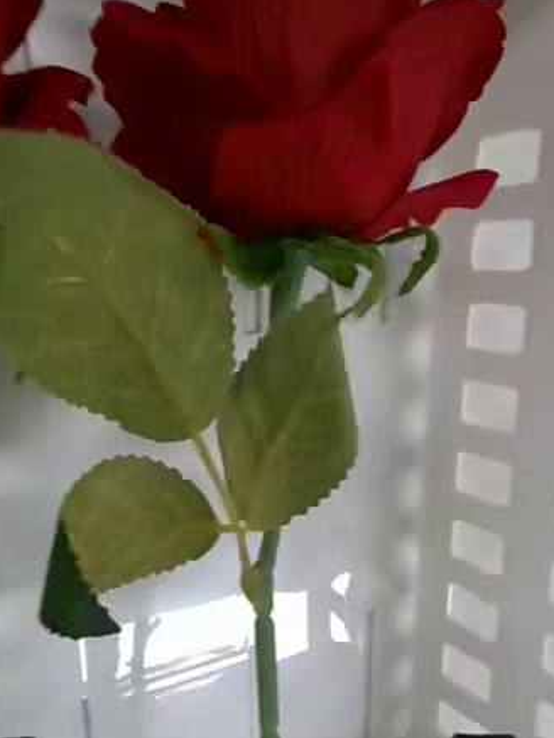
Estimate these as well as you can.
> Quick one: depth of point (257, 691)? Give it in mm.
219 millimeters
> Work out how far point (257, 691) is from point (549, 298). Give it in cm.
15.7 centimeters
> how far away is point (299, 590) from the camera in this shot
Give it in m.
0.222 meters
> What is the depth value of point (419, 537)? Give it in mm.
249 millimeters
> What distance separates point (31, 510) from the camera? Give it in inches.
6.8 inches
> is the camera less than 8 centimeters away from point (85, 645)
nope
